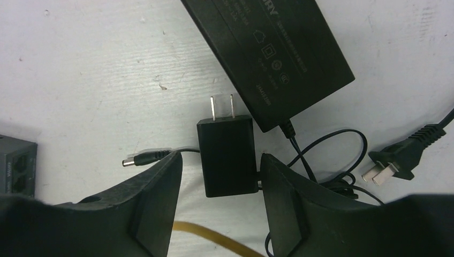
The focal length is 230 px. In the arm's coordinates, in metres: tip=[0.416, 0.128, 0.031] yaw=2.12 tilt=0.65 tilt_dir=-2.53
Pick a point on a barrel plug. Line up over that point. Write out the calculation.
Barrel plug: pixel (136, 160)
Spot straight below the gripper: (220, 156)
Offset right in the picture ~ -0.064 m
Offset up in the picture ~ -0.010 m
Picture right, in the arm's axes = (cos(yaw), sin(yaw)) = (cos(2.12), sin(2.12)) = (-0.522, 0.853)
Picture up, in the arm's axes = (-sin(yaw), cos(yaw)) = (-0.853, -0.522)
Move = offset right * picture right + offset up * picture up = -0.064 * (-0.522, 0.853) + (-0.010) * (-0.853, -0.522) = (0.042, -0.049) m
Goal = tip + move = (0.416, 0.128) + (0.042, -0.049) = (0.458, 0.079) m
Distance to move = sqrt(0.042**2 + (-0.049)**2) = 0.065 m
Lined up before the move (within 0.02 m)? 0.065 >= 0.02, so no
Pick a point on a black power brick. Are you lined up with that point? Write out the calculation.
Black power brick: pixel (267, 59)
Spot straight below the gripper: (220, 156)
Offset right in the picture ~ 0.026 m
Offset up in the picture ~ 0.060 m
Picture right, in the arm's axes = (cos(yaw), sin(yaw)) = (cos(2.12), sin(2.12)) = (-0.522, 0.853)
Picture up, in the arm's axes = (-sin(yaw), cos(yaw)) = (-0.853, -0.522)
Move = offset right * picture right + offset up * picture up = 0.026 * (-0.522, 0.853) + 0.060 * (-0.853, -0.522) = (-0.065, -0.009) m
Goal = tip + move = (0.416, 0.128) + (-0.065, -0.009) = (0.351, 0.119) m
Distance to move = sqrt((-0.065)**2 + (-0.009)**2) = 0.066 m
Lined up (within 0.02 m)? 0.066 >= 0.02, so no
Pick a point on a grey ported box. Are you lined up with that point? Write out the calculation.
Grey ported box: pixel (15, 170)
Spot straight below the gripper: (220, 156)
Offset right in the picture ~ -0.147 m
Offset up in the picture ~ -0.013 m
Picture right, in the arm's axes = (cos(yaw), sin(yaw)) = (cos(2.12), sin(2.12)) = (-0.522, 0.853)
Picture up, in the arm's axes = (-sin(yaw), cos(yaw)) = (-0.853, -0.522)
Move = offset right * picture right + offset up * picture up = -0.147 * (-0.522, 0.853) + (-0.013) * (-0.853, -0.522) = (0.088, -0.119) m
Goal = tip + move = (0.416, 0.128) + (0.088, -0.119) = (0.504, 0.009) m
Distance to move = sqrt(0.088**2 + (-0.119)**2) = 0.148 m
Lined up (within 0.02 m)? 0.148 >= 0.02, so no
